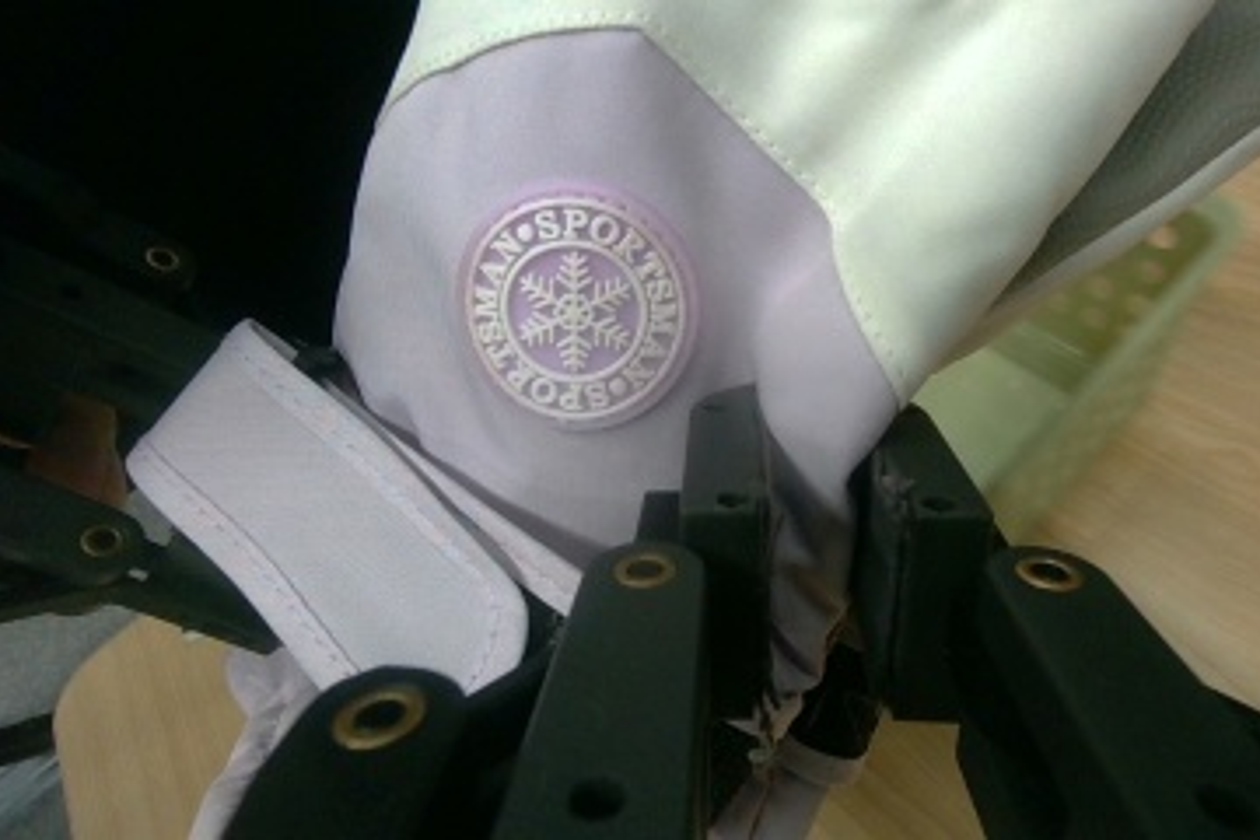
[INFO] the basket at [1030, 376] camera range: 30.0 cm
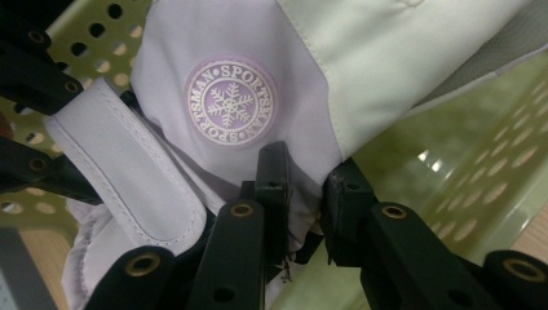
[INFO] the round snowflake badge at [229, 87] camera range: 8.7 cm
